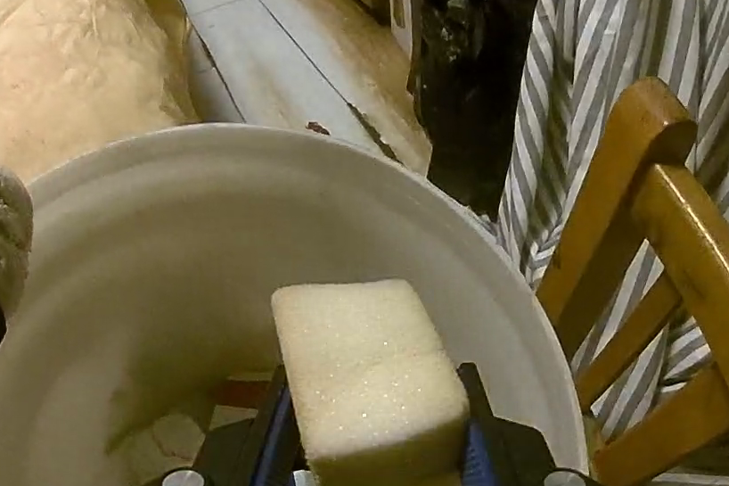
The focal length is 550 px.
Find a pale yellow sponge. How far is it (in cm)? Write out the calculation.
Location: (379, 399)
Edge pixels: (296, 415), (458, 377)
Size in the image = sqrt((458 - 296)^2 + (415 - 377)^2) = 166 px
Real size: about 3.1 cm
Depth = focal length * real size / size in the image = 550 * 3.1 / 166 = 10.3 cm
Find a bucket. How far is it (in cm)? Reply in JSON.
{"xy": [166, 238], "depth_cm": 23.1}
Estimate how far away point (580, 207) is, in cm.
25.8
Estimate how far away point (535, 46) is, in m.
0.576
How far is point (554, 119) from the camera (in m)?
0.588
